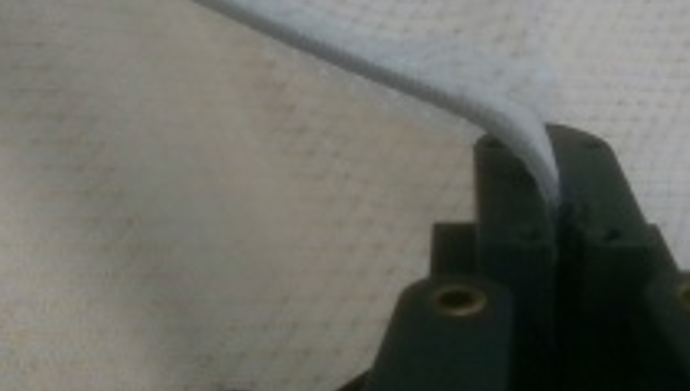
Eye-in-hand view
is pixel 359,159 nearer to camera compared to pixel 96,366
no

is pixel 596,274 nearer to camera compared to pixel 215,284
yes

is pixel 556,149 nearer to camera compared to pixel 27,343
yes

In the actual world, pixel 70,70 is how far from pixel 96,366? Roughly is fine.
0.07 metres

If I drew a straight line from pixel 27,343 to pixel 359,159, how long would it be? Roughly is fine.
0.09 metres

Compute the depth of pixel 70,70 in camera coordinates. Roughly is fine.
0.19 metres

